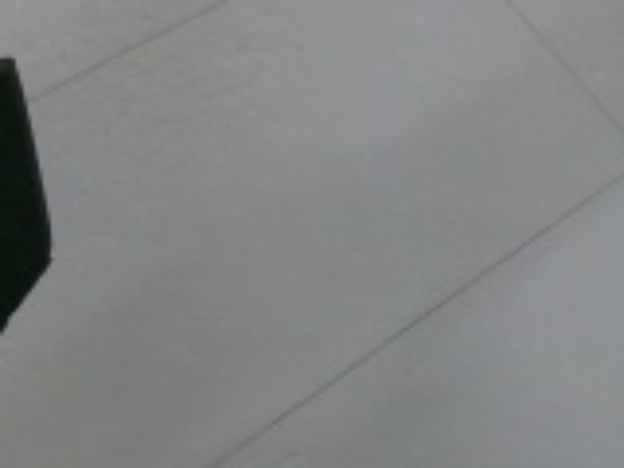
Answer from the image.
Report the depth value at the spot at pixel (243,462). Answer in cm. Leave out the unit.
17.5
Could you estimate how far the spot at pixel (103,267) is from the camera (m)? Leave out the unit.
0.189
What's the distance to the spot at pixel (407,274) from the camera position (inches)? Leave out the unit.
7.4
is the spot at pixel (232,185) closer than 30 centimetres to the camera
Yes
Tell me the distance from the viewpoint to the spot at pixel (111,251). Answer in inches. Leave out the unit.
7.5
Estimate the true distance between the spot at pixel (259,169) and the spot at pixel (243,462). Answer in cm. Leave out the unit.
6.4
